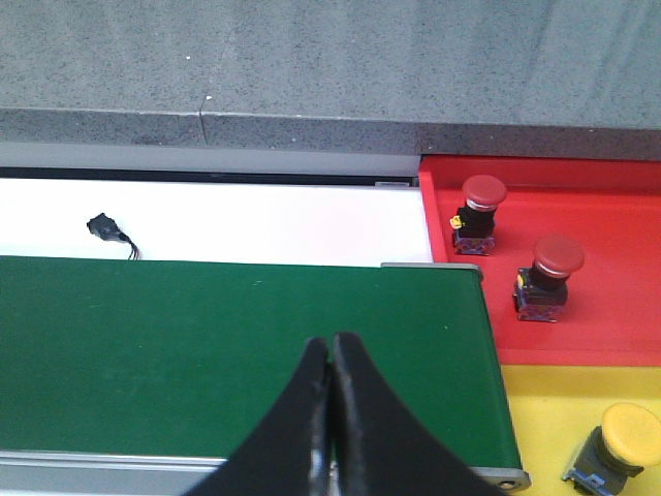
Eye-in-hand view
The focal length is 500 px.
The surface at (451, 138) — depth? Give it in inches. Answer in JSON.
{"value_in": 19.5}
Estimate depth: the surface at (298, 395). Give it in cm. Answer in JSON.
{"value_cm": 8.6}
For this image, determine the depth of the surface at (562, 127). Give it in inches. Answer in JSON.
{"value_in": 18.8}
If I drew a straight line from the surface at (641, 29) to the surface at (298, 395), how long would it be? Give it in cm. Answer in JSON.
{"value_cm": 71.7}
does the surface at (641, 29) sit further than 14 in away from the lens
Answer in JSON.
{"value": true}
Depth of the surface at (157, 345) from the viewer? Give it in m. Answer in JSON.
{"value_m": 0.345}
